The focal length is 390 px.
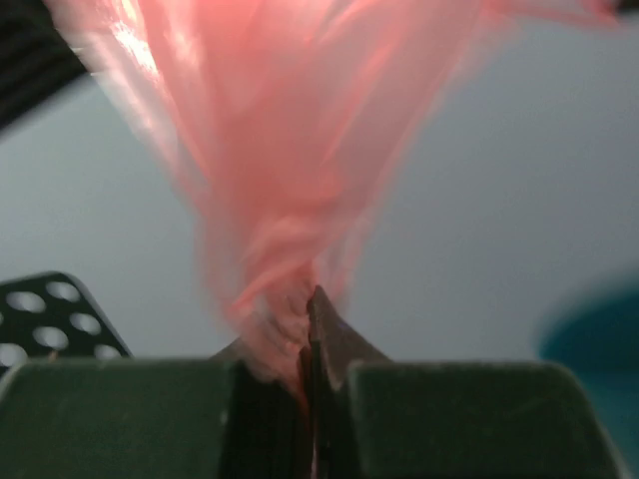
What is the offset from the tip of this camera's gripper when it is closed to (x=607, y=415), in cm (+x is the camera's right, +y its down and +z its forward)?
(31.5, 16.5, 26.0)

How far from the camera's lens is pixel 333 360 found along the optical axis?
0.075m

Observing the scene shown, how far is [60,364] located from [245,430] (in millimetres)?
17

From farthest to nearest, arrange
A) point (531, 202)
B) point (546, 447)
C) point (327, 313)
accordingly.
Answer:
point (531, 202), point (327, 313), point (546, 447)

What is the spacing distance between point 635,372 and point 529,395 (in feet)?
1.512

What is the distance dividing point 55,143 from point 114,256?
7.15 inches

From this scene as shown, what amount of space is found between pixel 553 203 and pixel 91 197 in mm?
632

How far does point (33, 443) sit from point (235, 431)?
1.5 centimetres

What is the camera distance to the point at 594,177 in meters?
0.518

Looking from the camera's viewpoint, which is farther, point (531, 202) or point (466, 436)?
point (531, 202)

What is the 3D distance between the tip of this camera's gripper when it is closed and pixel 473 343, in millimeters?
504

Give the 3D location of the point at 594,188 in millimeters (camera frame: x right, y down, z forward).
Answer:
(380, -74, 519)

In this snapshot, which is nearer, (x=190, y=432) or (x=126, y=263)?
(x=190, y=432)

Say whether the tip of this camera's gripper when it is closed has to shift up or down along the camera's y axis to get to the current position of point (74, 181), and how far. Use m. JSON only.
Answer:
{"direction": "up", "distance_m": 0.104}

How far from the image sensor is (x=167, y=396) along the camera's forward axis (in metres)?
0.031

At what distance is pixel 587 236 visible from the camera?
0.526 meters

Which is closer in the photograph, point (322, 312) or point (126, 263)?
point (322, 312)

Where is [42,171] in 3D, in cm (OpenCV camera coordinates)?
(-37.8, -10.1, 54.3)

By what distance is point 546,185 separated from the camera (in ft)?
1.717

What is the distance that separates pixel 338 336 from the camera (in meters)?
0.090

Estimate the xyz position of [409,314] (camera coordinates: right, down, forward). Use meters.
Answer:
(0.145, 0.106, 0.578)

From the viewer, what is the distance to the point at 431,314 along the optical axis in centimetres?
57.4

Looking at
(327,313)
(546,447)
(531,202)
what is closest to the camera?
(546,447)

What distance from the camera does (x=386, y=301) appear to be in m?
0.577

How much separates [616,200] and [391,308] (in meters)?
0.335

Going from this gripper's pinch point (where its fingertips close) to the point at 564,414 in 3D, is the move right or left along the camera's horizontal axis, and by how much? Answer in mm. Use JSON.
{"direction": "right", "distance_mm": 21}

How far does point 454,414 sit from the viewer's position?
0.100 ft
